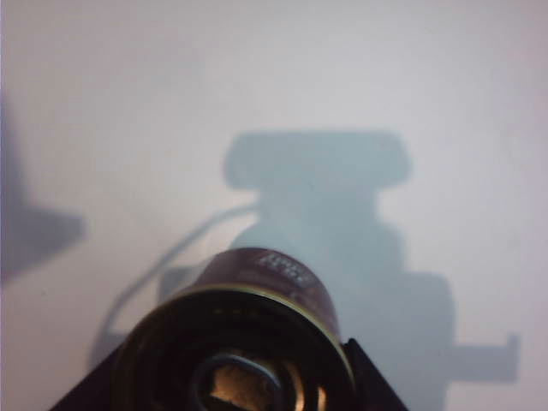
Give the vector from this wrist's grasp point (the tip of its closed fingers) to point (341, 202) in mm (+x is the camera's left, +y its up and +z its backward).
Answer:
(-37, 38, -81)

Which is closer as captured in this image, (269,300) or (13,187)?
(269,300)

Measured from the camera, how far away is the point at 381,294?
0.172 metres

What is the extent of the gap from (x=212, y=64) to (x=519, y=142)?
14.5cm

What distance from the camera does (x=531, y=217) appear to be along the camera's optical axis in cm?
17.0

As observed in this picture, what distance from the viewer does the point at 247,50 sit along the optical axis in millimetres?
187

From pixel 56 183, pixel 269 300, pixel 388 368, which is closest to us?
pixel 269 300

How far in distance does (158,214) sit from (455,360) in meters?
0.147

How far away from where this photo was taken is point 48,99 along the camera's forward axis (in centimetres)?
19.4

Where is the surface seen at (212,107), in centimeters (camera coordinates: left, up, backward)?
(3.2, 4.6, -18.6)

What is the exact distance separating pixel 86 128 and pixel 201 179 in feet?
0.208

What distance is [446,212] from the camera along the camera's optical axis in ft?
0.567

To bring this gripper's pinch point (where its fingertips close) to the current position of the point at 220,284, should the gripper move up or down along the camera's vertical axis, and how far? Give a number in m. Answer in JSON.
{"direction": "up", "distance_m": 0.020}

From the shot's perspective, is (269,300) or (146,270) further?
(146,270)

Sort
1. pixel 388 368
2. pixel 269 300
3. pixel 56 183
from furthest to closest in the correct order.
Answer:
pixel 56 183, pixel 388 368, pixel 269 300

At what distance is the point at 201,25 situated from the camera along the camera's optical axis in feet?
0.624

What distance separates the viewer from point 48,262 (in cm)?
18.6

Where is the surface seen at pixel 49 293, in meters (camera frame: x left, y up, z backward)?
(0.108, -0.042, -0.185)

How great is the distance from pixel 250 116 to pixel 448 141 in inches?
3.58

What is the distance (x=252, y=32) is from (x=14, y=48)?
0.401ft

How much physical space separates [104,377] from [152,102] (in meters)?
0.139

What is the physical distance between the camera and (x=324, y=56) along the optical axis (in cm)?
18.4

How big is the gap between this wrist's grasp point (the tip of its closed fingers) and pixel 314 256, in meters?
0.085

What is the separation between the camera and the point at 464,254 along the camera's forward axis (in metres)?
0.171

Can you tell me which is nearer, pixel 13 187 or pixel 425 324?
pixel 425 324

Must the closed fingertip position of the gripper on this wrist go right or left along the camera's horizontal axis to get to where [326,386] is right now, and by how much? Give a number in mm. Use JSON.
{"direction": "right", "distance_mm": 20}

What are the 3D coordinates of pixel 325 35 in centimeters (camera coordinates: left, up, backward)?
(-2.2, 8.0, -18.5)
